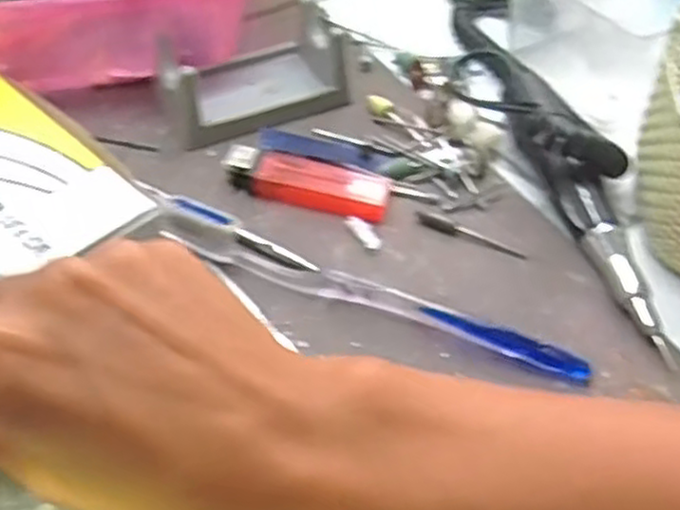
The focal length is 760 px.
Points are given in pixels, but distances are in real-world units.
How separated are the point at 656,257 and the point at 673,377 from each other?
0.068 m

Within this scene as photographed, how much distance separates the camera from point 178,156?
38.0cm

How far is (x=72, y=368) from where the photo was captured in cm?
19.2

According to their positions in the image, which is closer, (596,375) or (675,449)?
(675,449)

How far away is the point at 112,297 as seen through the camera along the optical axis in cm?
20.2

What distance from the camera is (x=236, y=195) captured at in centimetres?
36.1

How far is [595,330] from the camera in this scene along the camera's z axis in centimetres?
32.4

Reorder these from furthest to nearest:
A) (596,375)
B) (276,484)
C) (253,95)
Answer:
(253,95), (596,375), (276,484)

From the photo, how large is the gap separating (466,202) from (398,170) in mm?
37

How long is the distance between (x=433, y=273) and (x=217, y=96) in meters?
0.160

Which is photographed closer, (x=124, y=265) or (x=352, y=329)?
(x=124, y=265)

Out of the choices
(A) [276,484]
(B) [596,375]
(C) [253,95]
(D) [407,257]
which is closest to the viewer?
(A) [276,484]

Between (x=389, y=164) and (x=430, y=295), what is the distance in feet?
0.251

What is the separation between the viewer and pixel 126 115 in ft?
1.307

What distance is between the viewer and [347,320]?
1.041ft

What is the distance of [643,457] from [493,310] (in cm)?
12.4

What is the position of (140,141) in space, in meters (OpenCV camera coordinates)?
(-0.103, -0.059, 0.387)

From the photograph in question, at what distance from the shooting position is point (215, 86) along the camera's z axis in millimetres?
413

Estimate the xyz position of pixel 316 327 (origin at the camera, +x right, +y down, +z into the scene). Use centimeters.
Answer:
(-1.0, 3.0, 31.4)

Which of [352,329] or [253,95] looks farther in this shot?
[253,95]

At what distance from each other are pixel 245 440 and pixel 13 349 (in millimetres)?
64

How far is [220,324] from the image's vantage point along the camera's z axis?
0.216m

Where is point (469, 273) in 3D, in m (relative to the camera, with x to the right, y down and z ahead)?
(0.058, 0.008, 0.339)
